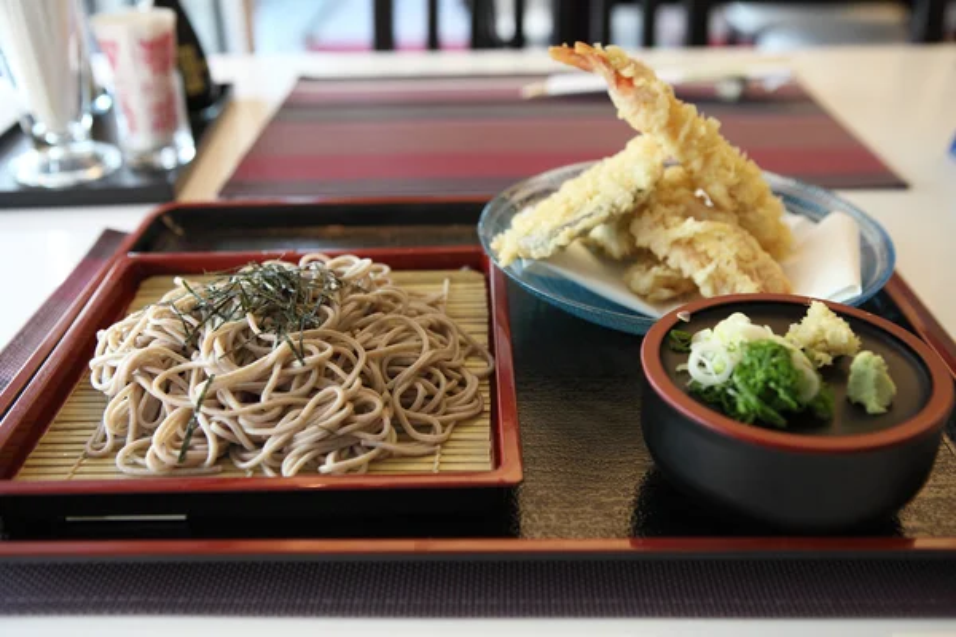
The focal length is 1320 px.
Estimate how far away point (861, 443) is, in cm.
43.8
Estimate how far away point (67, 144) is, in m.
0.772
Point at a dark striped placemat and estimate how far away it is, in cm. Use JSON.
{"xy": [509, 139], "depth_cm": 82.5}
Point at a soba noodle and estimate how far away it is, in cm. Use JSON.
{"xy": [284, 373], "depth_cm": 52.1}
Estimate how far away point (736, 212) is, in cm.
60.6
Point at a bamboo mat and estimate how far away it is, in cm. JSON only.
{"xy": [446, 459], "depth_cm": 51.0}
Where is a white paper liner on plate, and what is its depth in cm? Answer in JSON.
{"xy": [805, 266], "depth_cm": 60.1}
